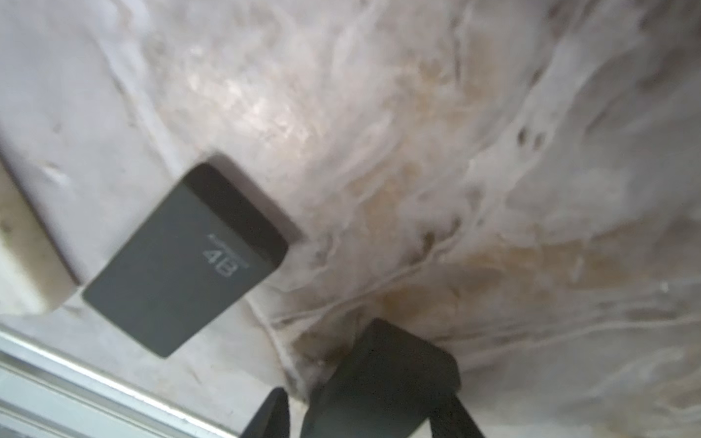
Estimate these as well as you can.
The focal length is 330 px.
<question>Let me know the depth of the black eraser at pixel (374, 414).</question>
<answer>3.4 in</answer>
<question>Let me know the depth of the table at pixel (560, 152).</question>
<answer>2.4 in</answer>
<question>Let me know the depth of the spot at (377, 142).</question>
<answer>2.5 in</answer>
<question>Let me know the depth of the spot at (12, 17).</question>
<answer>2.4 in</answer>
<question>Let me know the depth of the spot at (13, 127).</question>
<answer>2.9 in</answer>
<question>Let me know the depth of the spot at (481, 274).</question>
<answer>2.9 in</answer>
